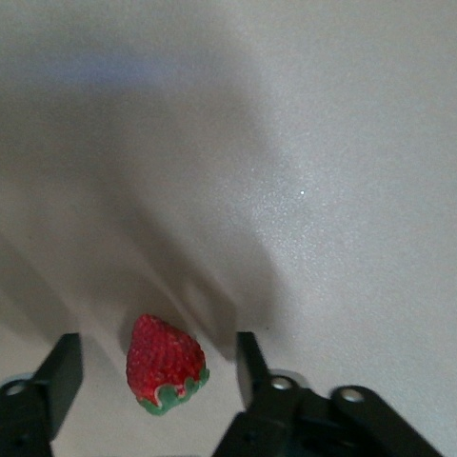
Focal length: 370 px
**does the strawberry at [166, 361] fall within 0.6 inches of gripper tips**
No.

